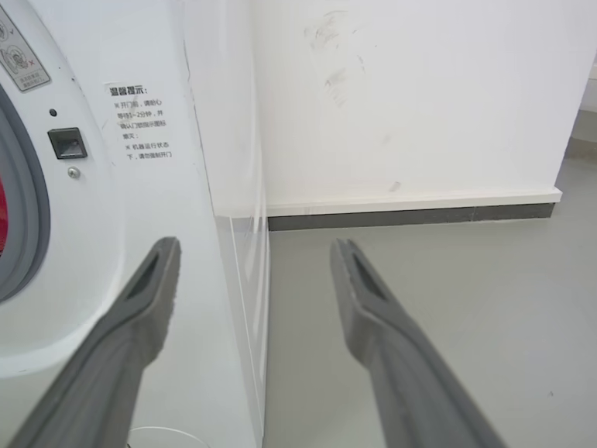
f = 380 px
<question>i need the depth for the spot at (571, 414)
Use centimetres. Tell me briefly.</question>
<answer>Relative to the camera, the spot at (571, 414) sits at a depth of 58.5 centimetres.</answer>
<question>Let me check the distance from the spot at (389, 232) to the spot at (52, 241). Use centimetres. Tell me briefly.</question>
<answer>distance from the spot at (389, 232) to the spot at (52, 241) is roughly 80.3 centimetres</answer>
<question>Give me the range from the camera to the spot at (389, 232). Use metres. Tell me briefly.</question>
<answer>The distance between the lens and the spot at (389, 232) is 0.982 metres.</answer>
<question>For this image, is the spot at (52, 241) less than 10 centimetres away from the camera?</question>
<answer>no</answer>
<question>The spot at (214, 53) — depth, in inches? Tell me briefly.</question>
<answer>The camera sees the spot at (214, 53) at a depth of 11.9 inches.</answer>
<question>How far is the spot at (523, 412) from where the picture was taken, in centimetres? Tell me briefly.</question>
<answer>The z-distance from the camera to the spot at (523, 412) is 59.0 centimetres.</answer>
